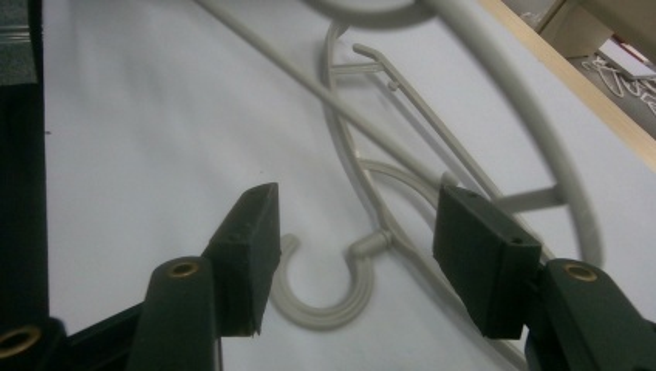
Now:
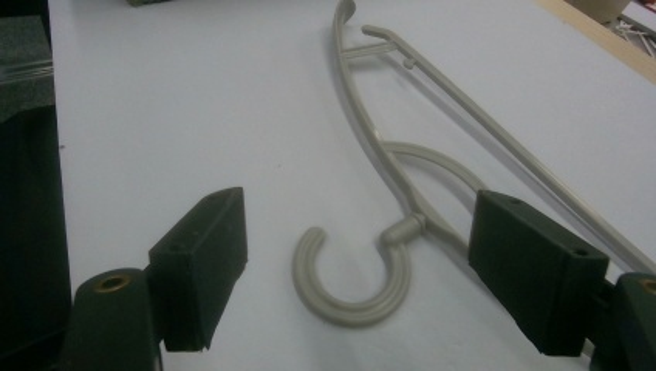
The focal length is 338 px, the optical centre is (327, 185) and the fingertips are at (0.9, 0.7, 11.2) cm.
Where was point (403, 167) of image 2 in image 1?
[376, 185]
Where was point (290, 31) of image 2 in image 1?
[283, 40]
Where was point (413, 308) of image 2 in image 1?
[372, 315]
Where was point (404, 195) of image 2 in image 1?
[375, 211]
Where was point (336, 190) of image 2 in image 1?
[313, 201]
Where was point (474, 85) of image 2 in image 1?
[450, 113]
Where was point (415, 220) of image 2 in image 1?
[382, 236]
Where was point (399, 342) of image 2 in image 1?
[357, 346]
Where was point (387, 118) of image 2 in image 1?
[367, 136]
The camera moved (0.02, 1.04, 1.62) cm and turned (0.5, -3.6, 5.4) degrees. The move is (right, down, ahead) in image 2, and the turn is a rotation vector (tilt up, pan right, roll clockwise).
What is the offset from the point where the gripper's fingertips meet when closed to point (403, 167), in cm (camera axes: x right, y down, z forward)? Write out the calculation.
In image 1: (376, 185)
Lens distortion: small
Without the rotation = (376, 185) rotated by (-0.5, 3.6, -5.4) degrees = (398, 182)
Shift in y = 182 - 167 = 15 px
Pixels from centre = 182 - 185 = -3 px
Depth = (focal length * move down - pixels from centre * move ahead) / shift = (338 * 1.04 - (-3) * 1.62) / 15 = (351.52 - (-4.86)) / 15 = 356.38 / 15 = 23.8 cm
Right of the camera = (x - centre x) * depth / focal length = (403 - 327) * 23.8 / 338 = 5.4 cm
Down from the camera = (y - centre y) * depth / focal length = (167 - 185) * 23.8 / 338 = -1.3 cm
Offset = (right, down, depth) - fingertips = (5.4, -1.3, 23.8) - (0.9, 0.7, 11.2) = (4.5, -2.0, 12.6) cm
If I closed now, would that point be between the fingertips? no
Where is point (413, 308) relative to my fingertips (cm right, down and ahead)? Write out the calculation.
In image 1: (372, 315)
Lens distortion: small
Without the rotation = (372, 315) rotated by (-0.5, 3.6, -5.4) degrees = (406, 314)
Shift in x = 406 - 413 = -7 px, too small to triangulate
Estimated depth ~ 18.3 cm
Right of the camera = (x - centre x) * depth / focal length = (413 - 327) * 18.3 / 338 = 4.7 cm
Down from the camera = (y - centre y) * depth / focal length = (308 - 185) * 18.3 / 338 = 6.7 cm
Offset = (right, down, depth) - fingertips = (4.7, 6.7, 18.3) - (0.9, 0.7, 11.2) = (3.8, 6.0, 7.1) cm
If I closed now, would that point be between the fingertips? no
